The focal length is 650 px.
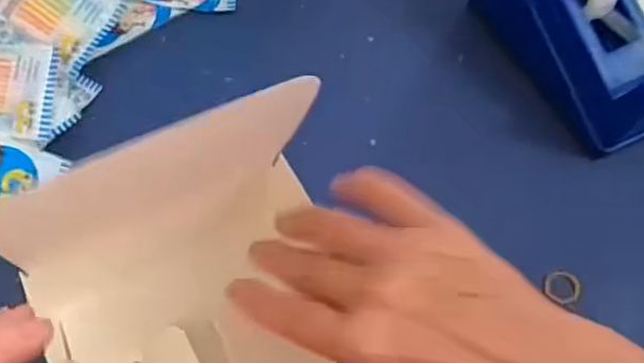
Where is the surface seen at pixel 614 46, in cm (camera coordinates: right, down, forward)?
(18.3, -8.7, 45.5)

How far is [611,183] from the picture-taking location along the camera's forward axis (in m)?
0.500

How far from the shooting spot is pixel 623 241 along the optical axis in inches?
19.34

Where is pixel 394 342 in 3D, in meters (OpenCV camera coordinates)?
(0.027, 0.064, 0.273)

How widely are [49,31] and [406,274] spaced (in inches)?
11.83

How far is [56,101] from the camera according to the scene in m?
0.414

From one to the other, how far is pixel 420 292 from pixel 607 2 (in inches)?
10.92

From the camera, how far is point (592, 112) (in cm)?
46.2

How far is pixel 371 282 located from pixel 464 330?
4.0 cm

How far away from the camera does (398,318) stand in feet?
0.902

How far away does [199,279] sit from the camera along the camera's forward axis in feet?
1.238

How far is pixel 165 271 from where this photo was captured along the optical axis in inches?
14.99

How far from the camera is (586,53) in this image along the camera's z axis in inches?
17.80

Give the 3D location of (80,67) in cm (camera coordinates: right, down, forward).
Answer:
(-16.9, -8.0, 43.1)

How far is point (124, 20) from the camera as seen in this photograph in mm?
462

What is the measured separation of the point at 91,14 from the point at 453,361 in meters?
0.324
